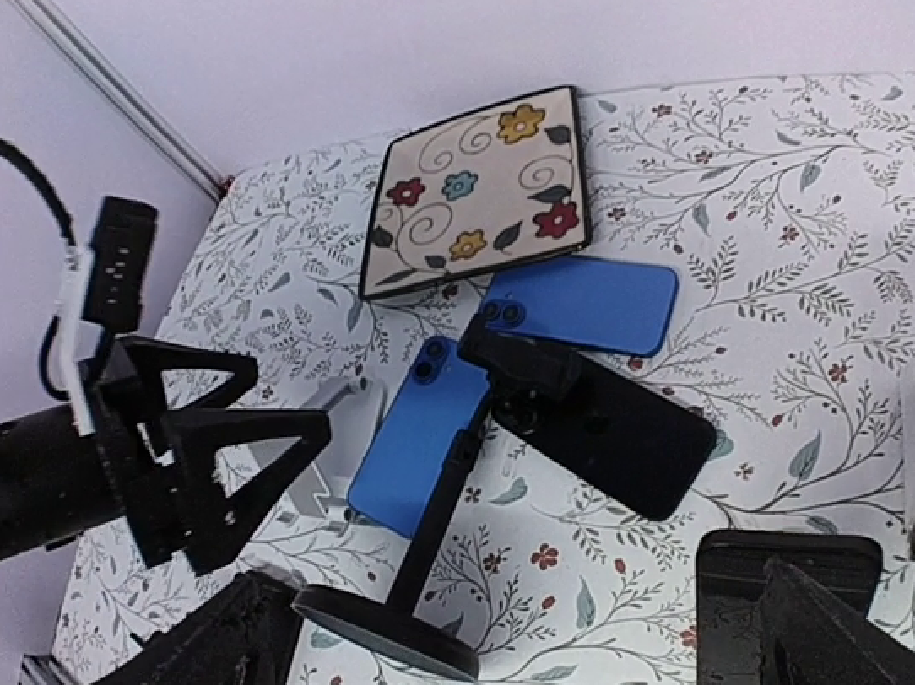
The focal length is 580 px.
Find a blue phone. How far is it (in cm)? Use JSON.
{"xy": [593, 304], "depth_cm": 41.0}
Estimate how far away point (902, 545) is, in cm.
25.4
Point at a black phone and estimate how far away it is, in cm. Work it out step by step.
Position in the image: (633, 444)
Edge pixels: (576, 473), (632, 383)
Apparent size = sqrt((632 - 576)^2 + (473 - 383)^2) = 106 px
Actual size: about 6.8 cm
Distance from the camera = focal length * actual size / apparent size = 580 * 6.8 / 106 = 37.2 cm
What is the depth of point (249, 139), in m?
0.71
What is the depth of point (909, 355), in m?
0.30
